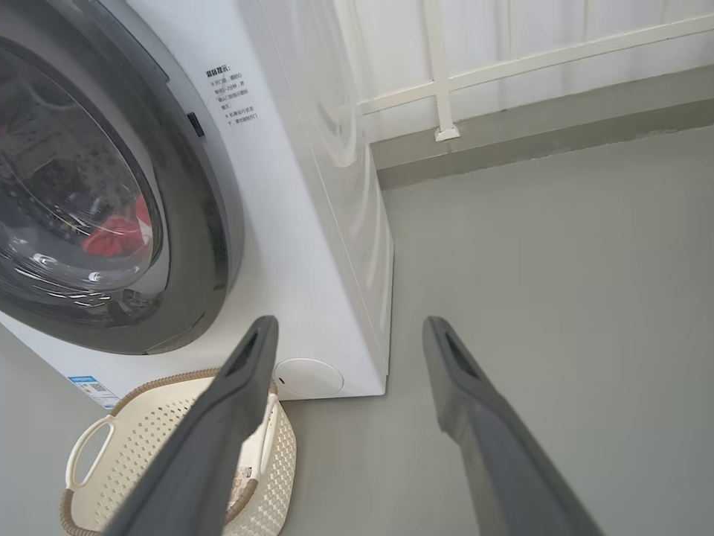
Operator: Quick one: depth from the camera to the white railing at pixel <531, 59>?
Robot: It's about 1.178 m away.
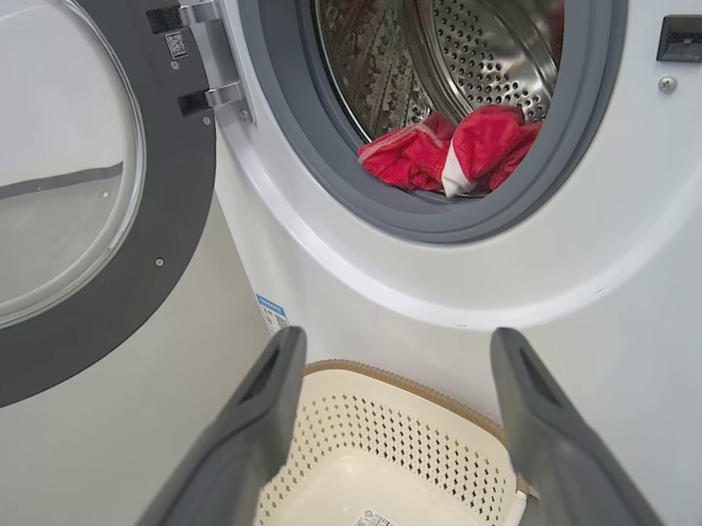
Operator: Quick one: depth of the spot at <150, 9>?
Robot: It's about 0.455 m away.
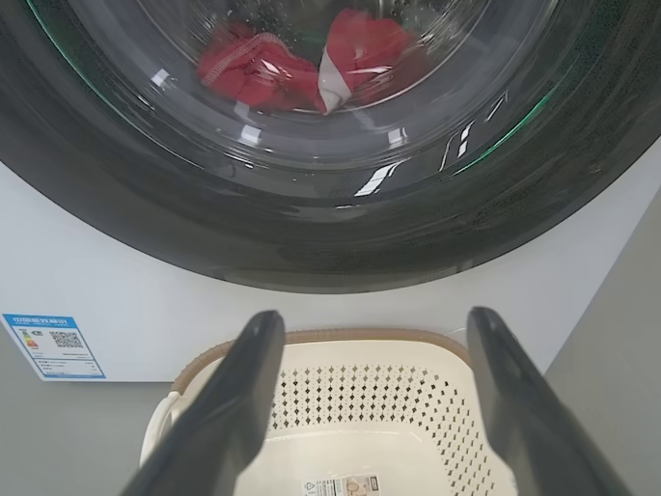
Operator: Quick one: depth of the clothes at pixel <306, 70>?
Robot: It's about 0.421 m away.
